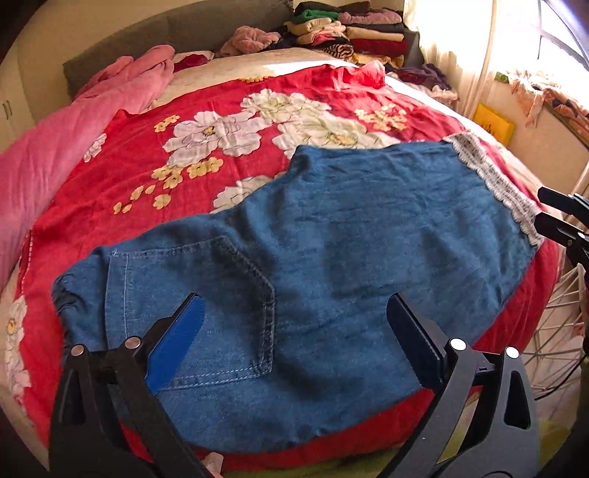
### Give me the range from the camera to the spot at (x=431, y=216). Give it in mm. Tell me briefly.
From the lens, the spot at (x=431, y=216) is about 186 millimetres away.

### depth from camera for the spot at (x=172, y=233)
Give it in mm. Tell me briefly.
The distance from the camera to the spot at (x=172, y=233) is 162 millimetres.

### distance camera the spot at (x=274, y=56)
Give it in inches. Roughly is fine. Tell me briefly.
The spot at (x=274, y=56) lies at roughly 39 inches from the camera.

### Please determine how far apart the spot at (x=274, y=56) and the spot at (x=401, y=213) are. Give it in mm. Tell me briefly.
The spot at (x=274, y=56) and the spot at (x=401, y=213) are 1282 millimetres apart.

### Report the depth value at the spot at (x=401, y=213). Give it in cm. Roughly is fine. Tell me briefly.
From where the picture was taken, the spot at (x=401, y=213) is about 18 centimetres away.

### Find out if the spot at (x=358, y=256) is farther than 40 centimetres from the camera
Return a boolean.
false

